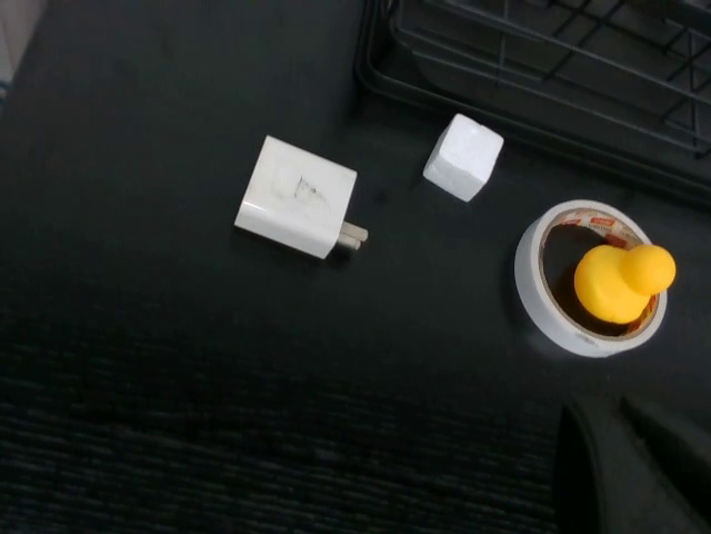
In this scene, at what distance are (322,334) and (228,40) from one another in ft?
0.649

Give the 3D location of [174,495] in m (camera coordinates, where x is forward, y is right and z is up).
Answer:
(0.315, -0.082, -0.102)

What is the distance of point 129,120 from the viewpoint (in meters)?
0.381

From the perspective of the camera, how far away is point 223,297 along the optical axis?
1.172 feet

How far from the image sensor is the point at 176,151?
382 millimetres

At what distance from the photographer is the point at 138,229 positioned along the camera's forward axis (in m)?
0.358

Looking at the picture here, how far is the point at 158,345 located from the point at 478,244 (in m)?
0.201

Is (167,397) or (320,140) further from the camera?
(320,140)

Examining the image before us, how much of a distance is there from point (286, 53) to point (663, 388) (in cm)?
31.5

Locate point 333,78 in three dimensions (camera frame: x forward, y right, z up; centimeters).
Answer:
(43.6, -1.1, 12.8)

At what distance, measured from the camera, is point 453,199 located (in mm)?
426

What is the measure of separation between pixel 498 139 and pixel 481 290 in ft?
0.314

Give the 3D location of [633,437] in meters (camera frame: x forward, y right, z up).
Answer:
(0.094, 0.039, -0.023)

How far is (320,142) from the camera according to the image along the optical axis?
414mm

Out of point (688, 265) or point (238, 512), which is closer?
point (238, 512)

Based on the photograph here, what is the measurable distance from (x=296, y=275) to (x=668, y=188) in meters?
0.278

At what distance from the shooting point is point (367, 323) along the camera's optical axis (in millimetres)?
377

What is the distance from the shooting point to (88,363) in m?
0.324

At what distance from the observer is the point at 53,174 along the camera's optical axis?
14.00 inches

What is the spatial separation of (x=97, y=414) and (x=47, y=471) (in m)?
0.031

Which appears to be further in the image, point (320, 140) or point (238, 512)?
point (320, 140)
